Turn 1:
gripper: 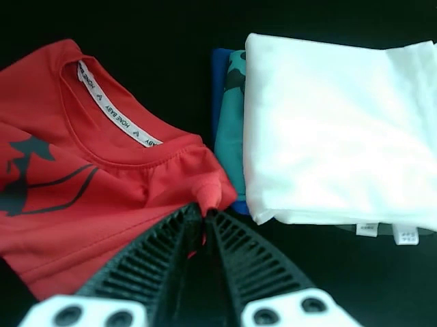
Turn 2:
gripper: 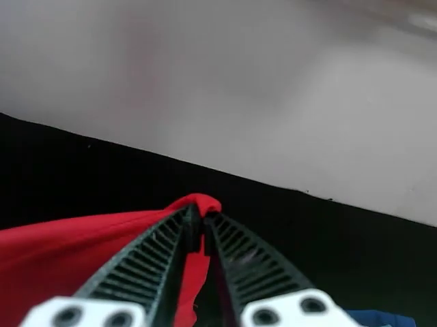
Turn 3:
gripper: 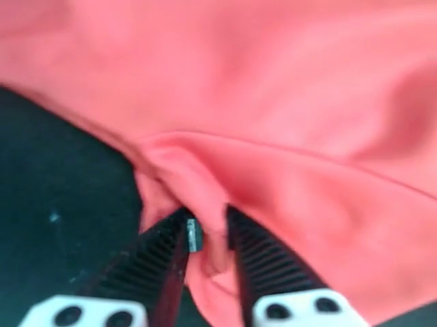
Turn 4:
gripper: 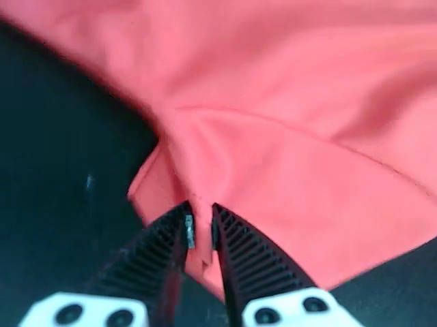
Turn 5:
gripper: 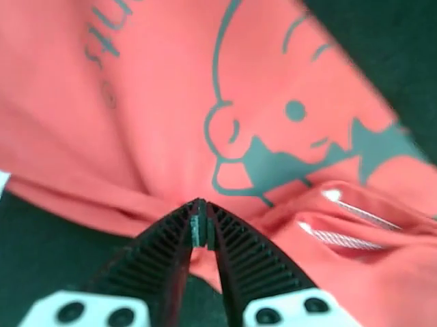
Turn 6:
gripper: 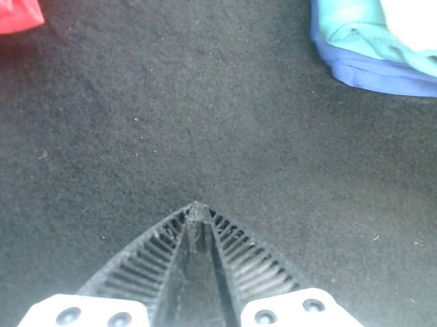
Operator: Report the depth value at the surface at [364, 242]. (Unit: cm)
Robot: 14.6 cm.
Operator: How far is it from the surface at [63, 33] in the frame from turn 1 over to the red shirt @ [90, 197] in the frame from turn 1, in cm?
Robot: 18.2 cm.
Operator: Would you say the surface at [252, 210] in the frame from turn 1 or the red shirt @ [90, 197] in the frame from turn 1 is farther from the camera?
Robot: The red shirt @ [90, 197] in the frame from turn 1.
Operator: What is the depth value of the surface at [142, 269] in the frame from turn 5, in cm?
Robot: 9.0 cm.
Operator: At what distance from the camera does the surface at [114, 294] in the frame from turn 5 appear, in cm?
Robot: 8.1 cm.
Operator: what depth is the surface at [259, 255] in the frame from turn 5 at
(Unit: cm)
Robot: 9.6 cm.
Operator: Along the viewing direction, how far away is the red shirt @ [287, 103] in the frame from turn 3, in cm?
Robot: 12.6 cm.
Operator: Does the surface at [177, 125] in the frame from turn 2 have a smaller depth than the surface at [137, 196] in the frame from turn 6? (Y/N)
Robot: N.
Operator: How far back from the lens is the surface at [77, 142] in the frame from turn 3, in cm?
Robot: 13.0 cm.
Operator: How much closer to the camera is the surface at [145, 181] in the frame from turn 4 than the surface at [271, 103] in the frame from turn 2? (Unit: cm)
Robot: 19.4 cm.
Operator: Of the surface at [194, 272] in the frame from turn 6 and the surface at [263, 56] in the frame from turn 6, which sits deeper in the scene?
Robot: The surface at [263, 56] in the frame from turn 6.
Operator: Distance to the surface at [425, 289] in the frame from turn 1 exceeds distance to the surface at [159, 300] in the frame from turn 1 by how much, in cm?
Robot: 16.0 cm.
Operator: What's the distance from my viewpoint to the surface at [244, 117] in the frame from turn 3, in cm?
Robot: 12.6 cm.
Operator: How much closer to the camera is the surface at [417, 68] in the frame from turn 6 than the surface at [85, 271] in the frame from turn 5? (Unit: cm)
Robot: 3.2 cm.
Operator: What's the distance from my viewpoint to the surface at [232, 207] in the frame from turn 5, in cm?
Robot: 15.8 cm.
